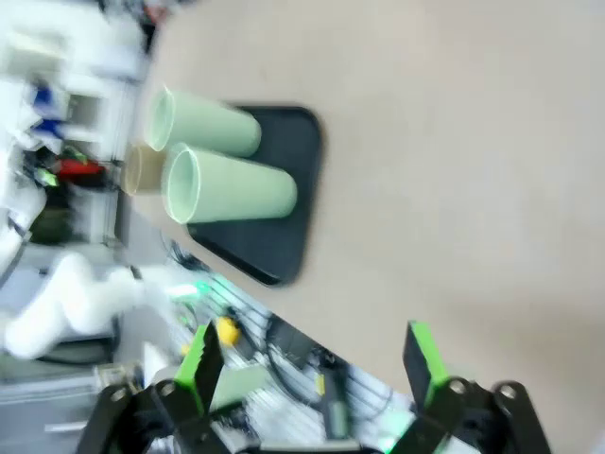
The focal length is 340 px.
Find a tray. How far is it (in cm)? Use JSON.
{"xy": [284, 246], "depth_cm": 49.3}
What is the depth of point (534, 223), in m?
0.264
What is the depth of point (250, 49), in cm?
54.5
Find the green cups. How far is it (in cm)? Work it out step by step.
Location: (232, 185)
Edge pixels: (220, 220), (236, 158)
Size in the image = sqrt((236 - 220)^2 + (220 - 158)^2) = 64 px
Physical size: about 7.9 cm
Depth = focal length * physical size / size in the image = 340 * 7.9 / 64 = 42.0 cm
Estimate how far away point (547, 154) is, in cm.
25.1
